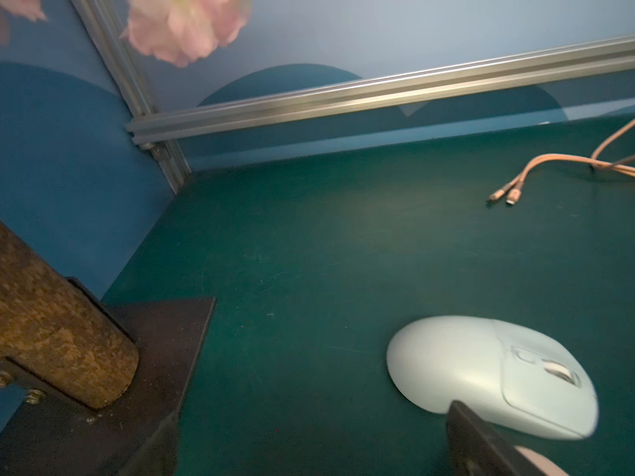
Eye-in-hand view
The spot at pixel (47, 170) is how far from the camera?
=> 31.4 cm
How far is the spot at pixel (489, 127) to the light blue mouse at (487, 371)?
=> 38.9 cm
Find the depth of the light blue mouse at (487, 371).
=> 14.8 cm
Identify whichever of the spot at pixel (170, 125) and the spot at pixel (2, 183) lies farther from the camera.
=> the spot at pixel (170, 125)
